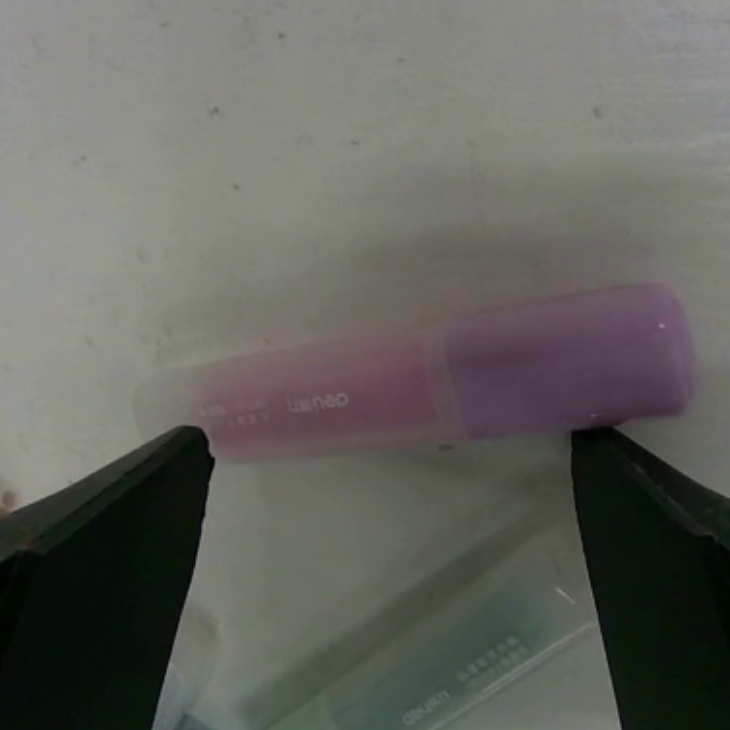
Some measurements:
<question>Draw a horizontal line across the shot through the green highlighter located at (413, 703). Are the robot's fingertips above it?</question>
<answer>Yes.</answer>
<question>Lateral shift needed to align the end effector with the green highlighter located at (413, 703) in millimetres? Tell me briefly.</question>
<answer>Close to 4 millimeters right.</answer>
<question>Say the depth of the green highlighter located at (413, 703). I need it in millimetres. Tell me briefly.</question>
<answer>About 164 millimeters from the camera.</answer>
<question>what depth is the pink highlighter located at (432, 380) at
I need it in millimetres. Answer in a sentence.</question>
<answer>The pink highlighter located at (432, 380) sits about 145 millimeters away.</answer>
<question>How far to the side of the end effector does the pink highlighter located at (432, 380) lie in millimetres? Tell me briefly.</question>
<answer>Should be 8 millimeters right.</answer>
